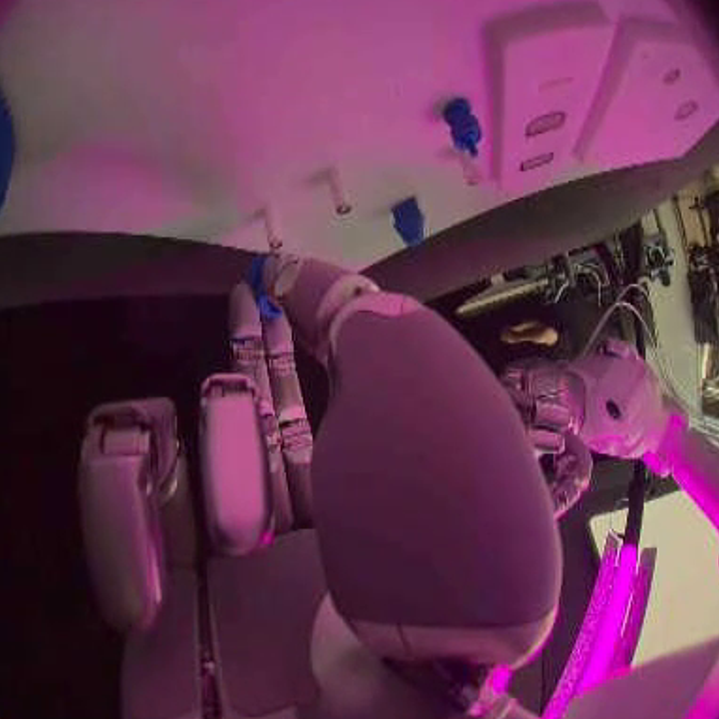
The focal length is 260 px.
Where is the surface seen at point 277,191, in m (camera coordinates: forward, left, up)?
(0.118, 0.041, 0.072)

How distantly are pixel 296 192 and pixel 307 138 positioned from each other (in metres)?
0.035

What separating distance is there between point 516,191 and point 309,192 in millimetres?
170

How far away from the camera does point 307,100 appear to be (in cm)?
7.5

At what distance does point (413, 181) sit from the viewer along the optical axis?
14.7 centimetres

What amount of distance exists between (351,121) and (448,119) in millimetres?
46

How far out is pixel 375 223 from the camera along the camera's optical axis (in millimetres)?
190

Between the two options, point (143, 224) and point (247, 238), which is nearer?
point (143, 224)

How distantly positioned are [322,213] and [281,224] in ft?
0.090

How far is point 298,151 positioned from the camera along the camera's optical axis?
0.098m

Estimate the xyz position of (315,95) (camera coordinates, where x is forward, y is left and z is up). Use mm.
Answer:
(74, 14, 78)

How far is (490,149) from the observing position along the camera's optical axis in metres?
0.125

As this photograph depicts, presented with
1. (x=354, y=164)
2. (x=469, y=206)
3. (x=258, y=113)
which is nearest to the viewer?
(x=258, y=113)

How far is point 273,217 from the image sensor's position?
13.9 cm

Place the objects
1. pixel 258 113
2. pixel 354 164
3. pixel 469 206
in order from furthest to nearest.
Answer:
pixel 469 206, pixel 354 164, pixel 258 113

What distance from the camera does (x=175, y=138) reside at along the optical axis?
0.209ft

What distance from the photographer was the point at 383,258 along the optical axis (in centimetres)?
27.3

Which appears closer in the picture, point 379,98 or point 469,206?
point 379,98

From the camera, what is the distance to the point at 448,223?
0.220 m

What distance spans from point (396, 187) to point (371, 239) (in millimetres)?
68

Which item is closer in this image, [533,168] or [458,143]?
[458,143]

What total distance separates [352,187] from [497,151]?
0.089 meters

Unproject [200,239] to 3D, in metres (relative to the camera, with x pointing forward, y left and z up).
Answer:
(0.127, 0.093, 0.059)
